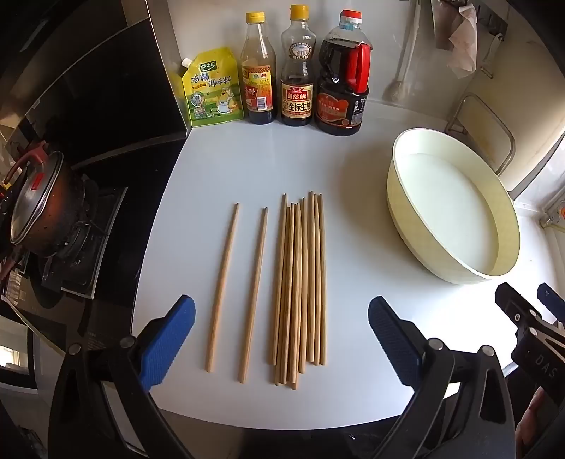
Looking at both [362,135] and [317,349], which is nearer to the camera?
[317,349]

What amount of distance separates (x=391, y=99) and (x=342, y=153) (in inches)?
8.93

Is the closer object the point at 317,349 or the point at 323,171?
the point at 317,349

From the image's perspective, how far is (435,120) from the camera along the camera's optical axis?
40.8 centimetres

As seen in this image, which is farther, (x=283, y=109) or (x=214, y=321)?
(x=283, y=109)

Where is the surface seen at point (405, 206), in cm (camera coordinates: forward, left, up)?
(23.8, -15.5, 3.8)

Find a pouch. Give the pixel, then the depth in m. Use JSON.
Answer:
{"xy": [212, 92], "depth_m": 0.374}

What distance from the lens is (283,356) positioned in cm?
22.3

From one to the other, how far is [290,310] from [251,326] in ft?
0.169

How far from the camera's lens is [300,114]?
38.4 cm

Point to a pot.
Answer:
(42,201)

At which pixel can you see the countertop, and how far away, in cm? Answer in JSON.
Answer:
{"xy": [353, 353], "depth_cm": 22.7}

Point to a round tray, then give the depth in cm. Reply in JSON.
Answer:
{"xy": [399, 198], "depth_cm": 25.0}

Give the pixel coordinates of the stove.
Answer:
(88, 254)

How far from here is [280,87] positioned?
0.366 meters

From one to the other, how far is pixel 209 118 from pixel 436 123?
1.917ft

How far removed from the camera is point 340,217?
0.312 m

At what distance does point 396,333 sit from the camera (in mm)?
75

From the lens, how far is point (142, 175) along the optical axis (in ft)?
1.221

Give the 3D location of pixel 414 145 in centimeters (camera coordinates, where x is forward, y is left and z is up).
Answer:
(32.6, -25.0, 17.1)

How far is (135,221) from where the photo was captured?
1.054ft

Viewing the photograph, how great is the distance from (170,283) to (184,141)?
0.315m
